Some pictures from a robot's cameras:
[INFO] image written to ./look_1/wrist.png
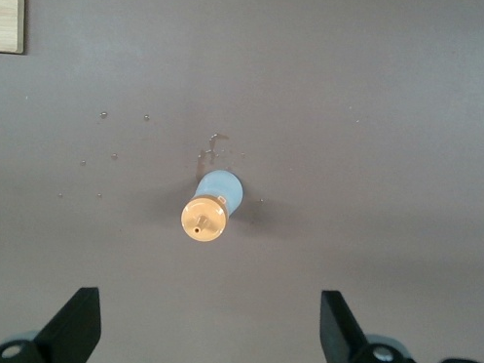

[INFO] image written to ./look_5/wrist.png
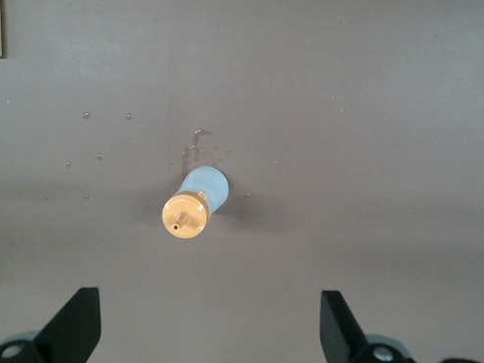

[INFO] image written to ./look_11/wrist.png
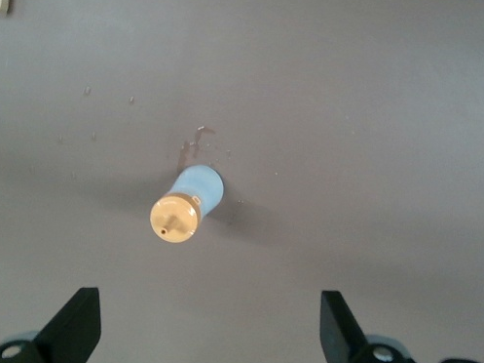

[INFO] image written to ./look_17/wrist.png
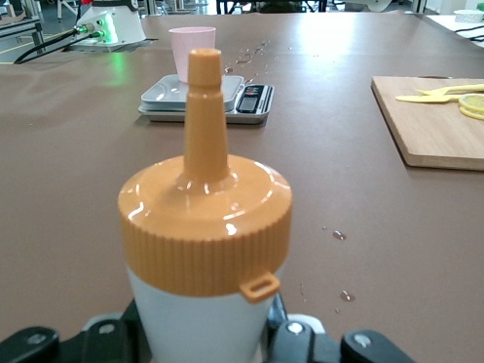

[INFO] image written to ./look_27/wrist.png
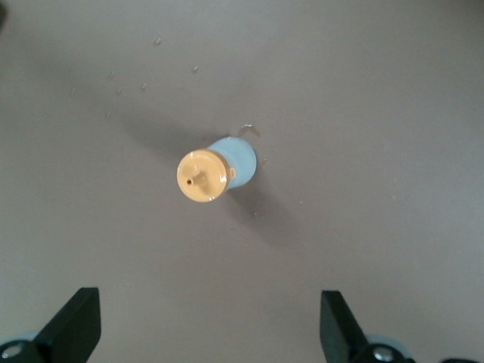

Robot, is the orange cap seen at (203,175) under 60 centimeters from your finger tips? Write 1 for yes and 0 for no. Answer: 1
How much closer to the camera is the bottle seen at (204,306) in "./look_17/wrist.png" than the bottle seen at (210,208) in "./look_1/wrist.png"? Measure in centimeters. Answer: 34.1 centimeters.
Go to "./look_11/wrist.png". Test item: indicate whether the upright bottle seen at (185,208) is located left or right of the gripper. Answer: Left.
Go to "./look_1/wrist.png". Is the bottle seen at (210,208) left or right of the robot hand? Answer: Left.
